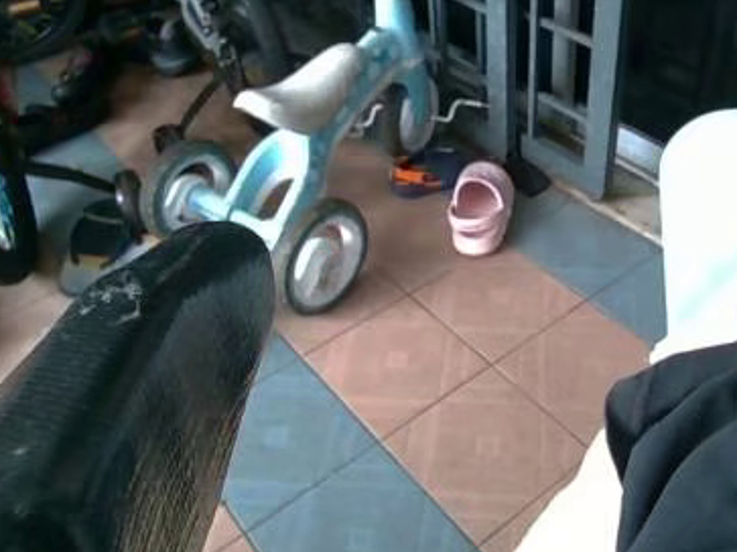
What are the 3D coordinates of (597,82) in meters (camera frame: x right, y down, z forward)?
(0.334, -0.283, 1.161)

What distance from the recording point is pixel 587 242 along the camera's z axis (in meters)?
1.248

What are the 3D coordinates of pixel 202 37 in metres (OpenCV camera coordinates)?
(-0.282, -0.411, 1.446)

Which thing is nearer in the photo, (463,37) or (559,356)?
(559,356)

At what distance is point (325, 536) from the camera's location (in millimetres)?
988

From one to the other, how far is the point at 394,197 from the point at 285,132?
0.818ft

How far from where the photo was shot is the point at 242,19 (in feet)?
4.359

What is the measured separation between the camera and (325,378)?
1139 mm

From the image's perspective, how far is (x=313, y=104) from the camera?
3.851ft

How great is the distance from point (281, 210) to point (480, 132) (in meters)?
0.400

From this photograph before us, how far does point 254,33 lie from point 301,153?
249 millimetres

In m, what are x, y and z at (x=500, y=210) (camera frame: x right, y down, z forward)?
(0.201, -0.100, 1.240)

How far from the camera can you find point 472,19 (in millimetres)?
1310

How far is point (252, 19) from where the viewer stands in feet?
4.235

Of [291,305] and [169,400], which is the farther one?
[291,305]

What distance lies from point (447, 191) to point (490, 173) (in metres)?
0.102

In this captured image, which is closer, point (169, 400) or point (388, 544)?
point (169, 400)

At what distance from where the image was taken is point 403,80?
131.7 cm

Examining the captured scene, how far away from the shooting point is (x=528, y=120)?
4.341 feet

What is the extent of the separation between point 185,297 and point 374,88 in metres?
1.216

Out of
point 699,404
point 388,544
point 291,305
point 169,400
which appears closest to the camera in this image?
point 169,400

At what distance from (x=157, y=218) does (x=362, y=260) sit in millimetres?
310

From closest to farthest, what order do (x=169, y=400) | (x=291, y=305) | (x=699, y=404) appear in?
(x=169, y=400) → (x=699, y=404) → (x=291, y=305)
